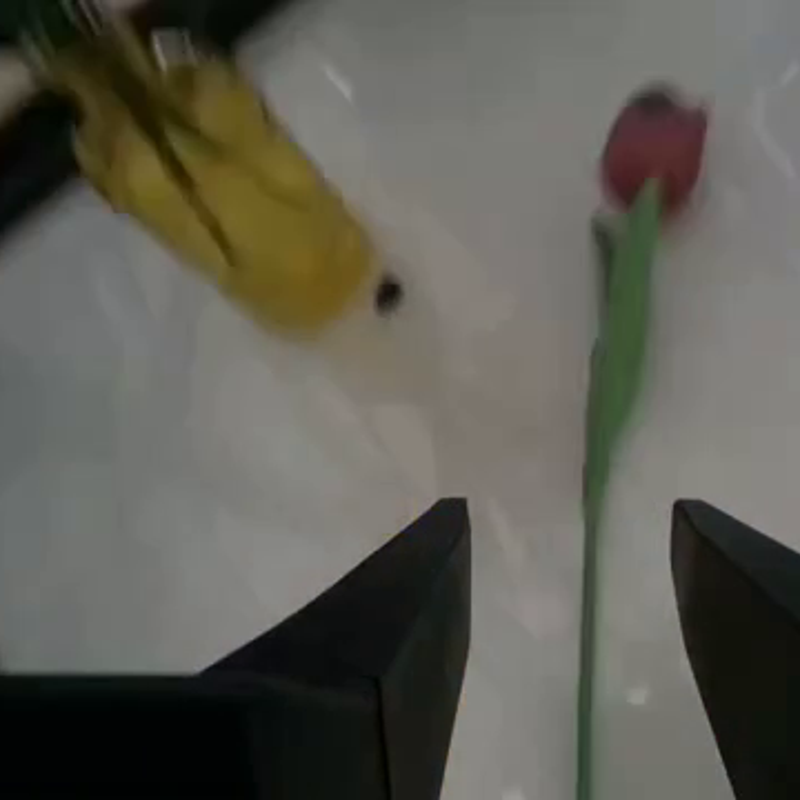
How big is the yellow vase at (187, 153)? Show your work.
True span ≈ 12.5 cm
Edges: (89, 43), (334, 316)
Apparent span = √((334 − 89)² + (316 − 43)²) = 367 px
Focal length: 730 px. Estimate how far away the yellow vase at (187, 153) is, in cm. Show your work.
Distance = focal length × true span ÷ apparent span = 730 × 12.5 ÷ 367 = 24.9 cm
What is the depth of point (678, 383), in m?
0.248
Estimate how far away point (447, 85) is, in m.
0.333
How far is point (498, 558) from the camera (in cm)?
24.6
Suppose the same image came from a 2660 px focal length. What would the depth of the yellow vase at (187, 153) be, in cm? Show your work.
Distance = focal length × true span ÷ apparent span = 2660 × 12.5 ÷ 367 = 90.6 cm
